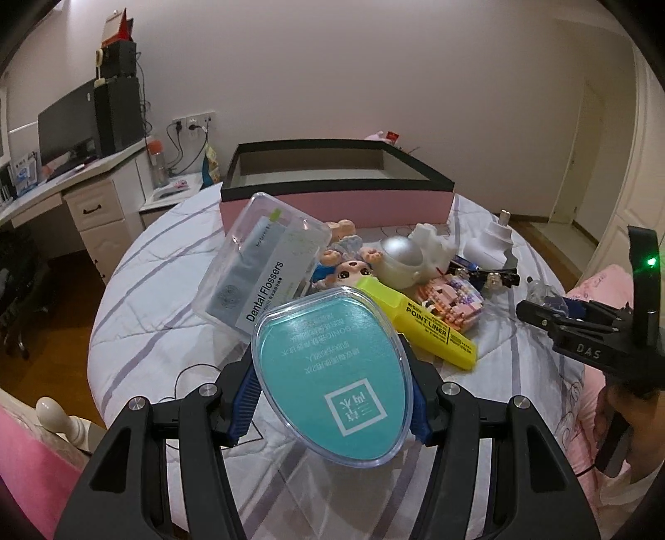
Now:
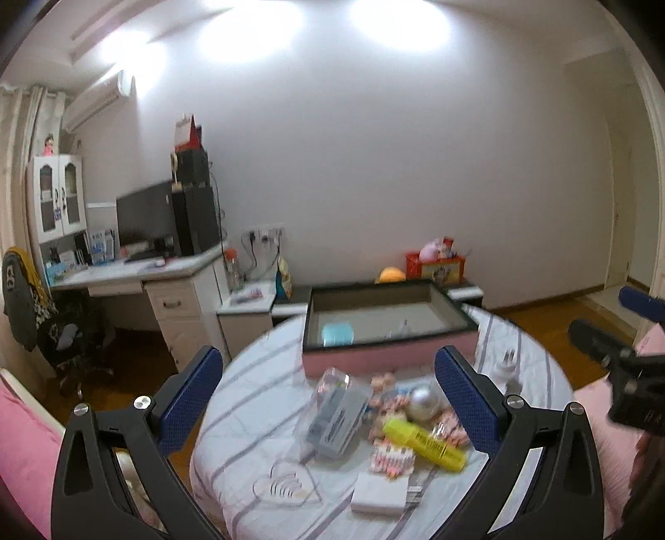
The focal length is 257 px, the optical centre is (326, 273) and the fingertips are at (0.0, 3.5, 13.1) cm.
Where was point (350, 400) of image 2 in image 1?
[292, 246]
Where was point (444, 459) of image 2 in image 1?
[451, 347]
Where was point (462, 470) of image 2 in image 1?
[473, 367]
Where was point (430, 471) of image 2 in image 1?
[433, 366]
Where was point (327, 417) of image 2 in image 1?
[251, 275]
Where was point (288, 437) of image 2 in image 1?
[197, 324]
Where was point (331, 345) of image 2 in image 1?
[261, 184]
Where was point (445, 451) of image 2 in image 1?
[450, 334]
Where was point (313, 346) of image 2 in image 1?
[235, 187]
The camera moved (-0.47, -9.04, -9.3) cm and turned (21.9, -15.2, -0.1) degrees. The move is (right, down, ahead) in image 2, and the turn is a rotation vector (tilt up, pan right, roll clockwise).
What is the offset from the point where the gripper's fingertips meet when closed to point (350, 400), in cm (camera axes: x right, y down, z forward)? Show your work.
Match in image 1: (292, 246)
Lens distortion: too large to triangulate
Depth ≈ 24.6 cm
Right of the camera ≈ 2.6 cm
Down from the camera ≈ 13.4 cm
Offset = (right, down, depth) - fingertips = (2.6, 13.4, 24.6) - (0.0, 3.5, 13.1) = (2.6, 9.9, 11.5) cm
Between the fingers? no
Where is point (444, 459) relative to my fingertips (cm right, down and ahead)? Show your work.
Match in image 1: (451, 347)
Lens distortion: too large to triangulate
Depth ≈ 18.6 cm
Right of the camera ≈ 11.9 cm
Down from the camera ≈ 18.7 cm
Offset = (right, down, depth) - fingertips = (11.9, 18.7, 18.6) - (0.0, 3.5, 13.1) = (11.9, 15.2, 5.5) cm
Between the fingers? no
